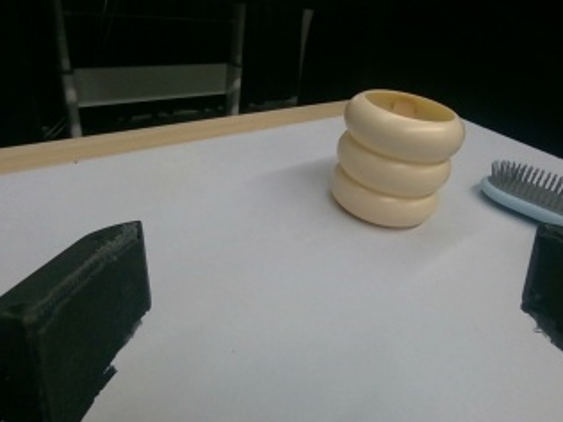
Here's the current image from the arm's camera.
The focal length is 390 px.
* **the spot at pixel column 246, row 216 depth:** 13.1 inches
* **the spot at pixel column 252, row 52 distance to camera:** 88.6 inches
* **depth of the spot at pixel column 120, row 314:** 3.0 inches
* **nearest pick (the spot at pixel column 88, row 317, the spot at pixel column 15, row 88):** the spot at pixel column 88, row 317
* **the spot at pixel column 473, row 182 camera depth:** 17.7 inches
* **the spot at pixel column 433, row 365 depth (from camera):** 9.1 inches
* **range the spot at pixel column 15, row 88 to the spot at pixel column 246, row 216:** 47.8 inches
